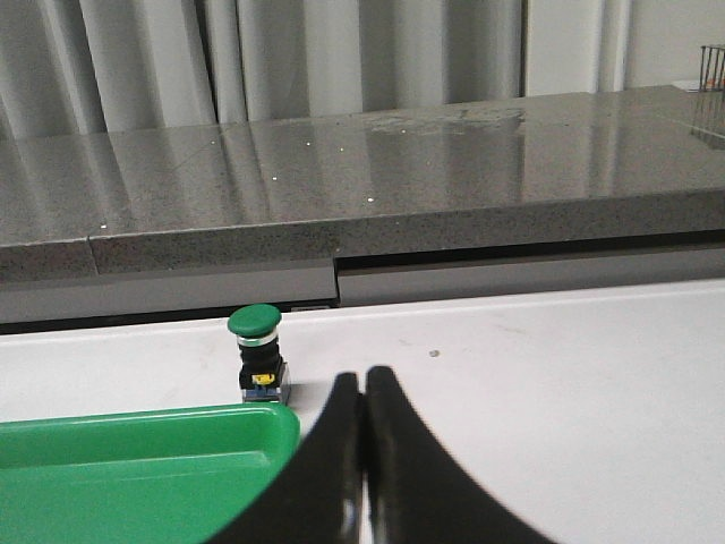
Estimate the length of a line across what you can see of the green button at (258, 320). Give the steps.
Real size ≈ 3.6 cm
Edge pixels: (229, 320), (280, 320)
Size in the image = 280 - 229 = 51 px
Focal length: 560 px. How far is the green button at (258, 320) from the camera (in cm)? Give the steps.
Depth = focal length * real size / size in the image = 560 * 3.6 / 51 = 39.5 cm
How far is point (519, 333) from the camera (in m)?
0.490
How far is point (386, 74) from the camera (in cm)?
113.0
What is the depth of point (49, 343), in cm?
54.6
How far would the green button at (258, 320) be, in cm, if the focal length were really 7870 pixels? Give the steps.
Depth = focal length * real size / size in the image = 7870 * 3.6 / 51 = 555.5 cm
